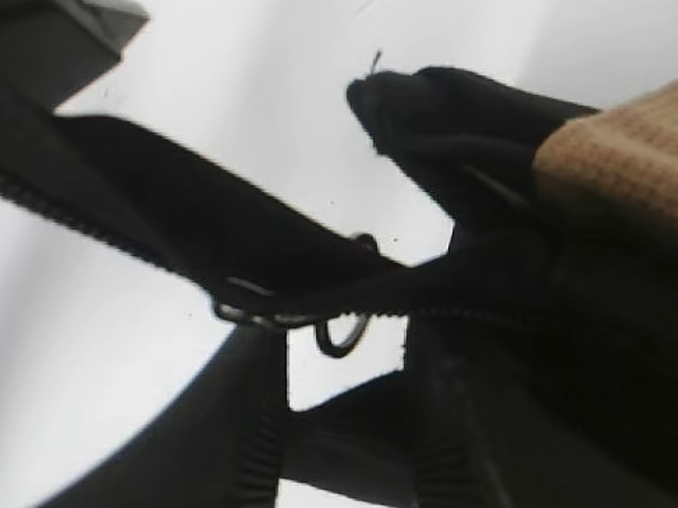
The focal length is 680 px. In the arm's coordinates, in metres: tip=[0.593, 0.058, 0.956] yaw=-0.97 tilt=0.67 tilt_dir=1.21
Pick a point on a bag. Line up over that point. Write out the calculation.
Bag: at (590, 458)
Going straight down, the gripper lands at: (515, 311)
Error right in the picture ≈ 0.042 m
Error up in the picture ≈ -0.007 m
Picture right, in the arm's axes = (cos(yaw), sin(yaw)) = (cos(-0.97), sin(-0.97)) = (0.565, -0.825)
Picture up, in the arm's axes = (-sin(yaw), cos(yaw)) = (0.825, 0.565)
Move = error right * picture right + error up * picture up = 0.042 * (0.565, -0.825) + (-0.007) * (0.825, 0.565) = (0.018, -0.039) m
New position = tip + move = (0.593, 0.058) + (0.018, -0.039) = (0.611, 0.019) m
Length of the move = sqrt(0.018^2 + (-0.039)^2) = 0.043 m
Already lined up (within 0.02 m)? 0.043 >= 0.02, so no
